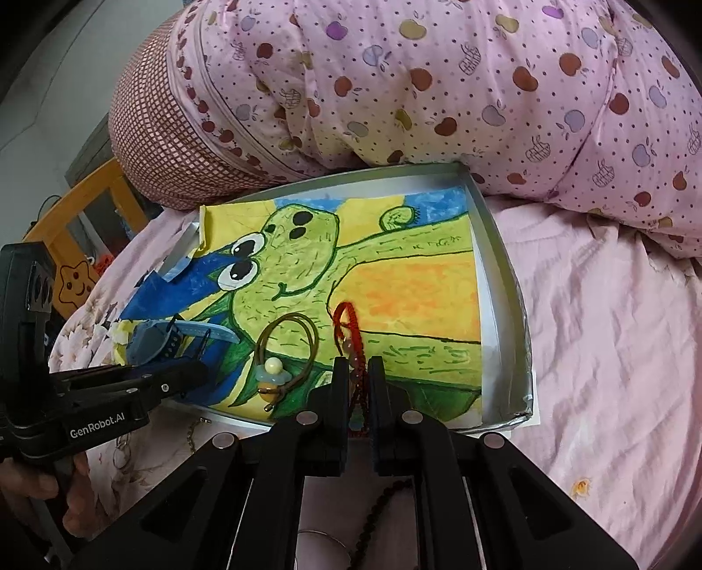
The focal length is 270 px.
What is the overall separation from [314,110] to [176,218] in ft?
1.38

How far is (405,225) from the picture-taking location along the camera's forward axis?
245 mm

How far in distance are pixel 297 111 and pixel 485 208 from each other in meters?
0.20

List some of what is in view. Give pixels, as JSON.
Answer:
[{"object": "bed", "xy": [614, 351]}, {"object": "red string bracelet", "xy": [349, 327]}]

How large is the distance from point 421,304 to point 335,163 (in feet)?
0.67

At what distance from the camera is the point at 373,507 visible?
0.11 metres

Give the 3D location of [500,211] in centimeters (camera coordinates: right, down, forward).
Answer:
(14.7, -8.4, 23.2)

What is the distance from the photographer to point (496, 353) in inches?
5.75

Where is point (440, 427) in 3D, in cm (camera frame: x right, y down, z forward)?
(2.6, 4.0, 7.2)

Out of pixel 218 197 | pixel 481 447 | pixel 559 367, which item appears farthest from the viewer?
pixel 218 197

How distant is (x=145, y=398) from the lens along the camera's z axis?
3.97 inches

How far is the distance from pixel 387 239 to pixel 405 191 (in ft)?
0.24

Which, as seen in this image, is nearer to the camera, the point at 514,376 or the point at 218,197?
the point at 514,376

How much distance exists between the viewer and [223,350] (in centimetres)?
20.7

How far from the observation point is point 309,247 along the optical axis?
0.26 meters

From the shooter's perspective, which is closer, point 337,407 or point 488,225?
point 337,407

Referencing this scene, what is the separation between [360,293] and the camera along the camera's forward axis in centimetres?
20.8

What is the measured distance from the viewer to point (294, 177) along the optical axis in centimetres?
33.4
